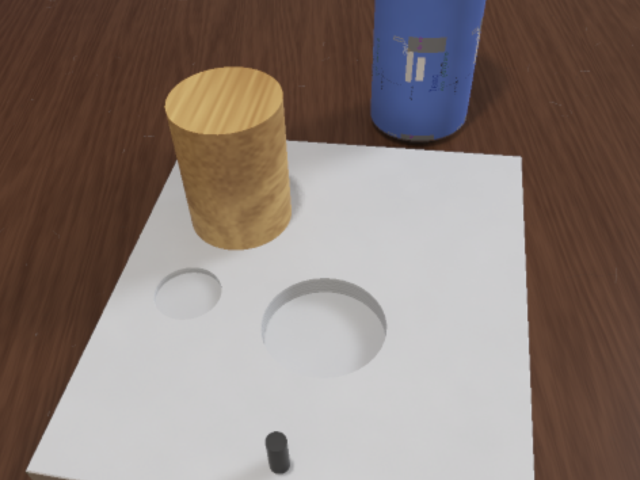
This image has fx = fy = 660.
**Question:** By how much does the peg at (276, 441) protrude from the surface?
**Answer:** 1.7cm

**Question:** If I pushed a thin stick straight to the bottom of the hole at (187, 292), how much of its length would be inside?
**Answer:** 0.4cm

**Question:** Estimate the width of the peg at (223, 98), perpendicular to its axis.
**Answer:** 4.9cm

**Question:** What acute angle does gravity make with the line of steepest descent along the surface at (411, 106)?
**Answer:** 0 deg

